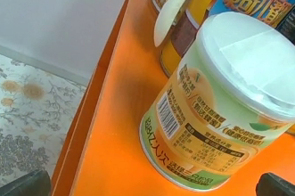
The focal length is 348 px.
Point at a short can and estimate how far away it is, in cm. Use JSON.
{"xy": [232, 101], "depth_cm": 16.8}
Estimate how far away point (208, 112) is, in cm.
17.9
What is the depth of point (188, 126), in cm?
19.0
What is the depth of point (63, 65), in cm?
72.5
